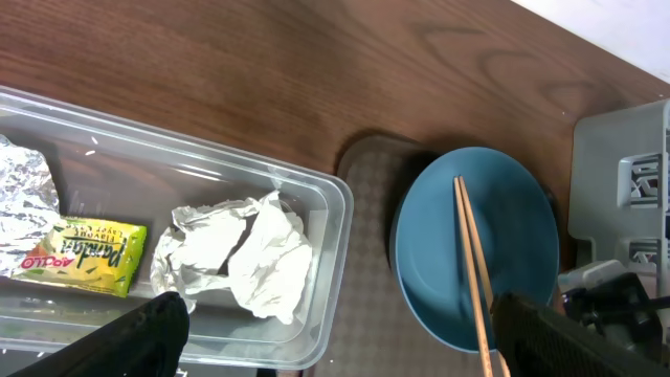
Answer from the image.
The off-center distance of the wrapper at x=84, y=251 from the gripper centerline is 197 millimeters left.
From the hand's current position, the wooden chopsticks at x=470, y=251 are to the right.
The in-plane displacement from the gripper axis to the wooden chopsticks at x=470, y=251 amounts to 142 millimeters right and 147 millimeters down.
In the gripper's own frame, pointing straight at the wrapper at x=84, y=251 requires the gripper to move down.
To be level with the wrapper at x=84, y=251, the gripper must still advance 142 millimeters.
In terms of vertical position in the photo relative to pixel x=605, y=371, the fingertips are further up.
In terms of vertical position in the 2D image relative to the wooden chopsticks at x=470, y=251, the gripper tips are further down.
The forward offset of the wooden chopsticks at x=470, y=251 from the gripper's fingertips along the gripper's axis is 225 millimeters.
